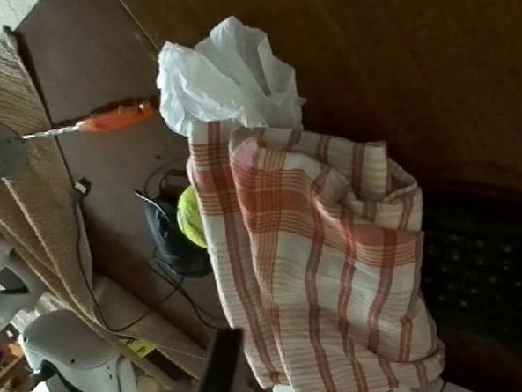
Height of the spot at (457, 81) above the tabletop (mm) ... 0
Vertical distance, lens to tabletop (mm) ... 382
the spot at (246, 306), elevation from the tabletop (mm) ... 87
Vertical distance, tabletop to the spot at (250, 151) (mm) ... 75
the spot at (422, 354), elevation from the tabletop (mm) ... 48
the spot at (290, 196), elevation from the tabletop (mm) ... 66
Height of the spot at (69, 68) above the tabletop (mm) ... 0
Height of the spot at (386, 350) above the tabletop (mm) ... 64
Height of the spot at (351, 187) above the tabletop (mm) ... 43
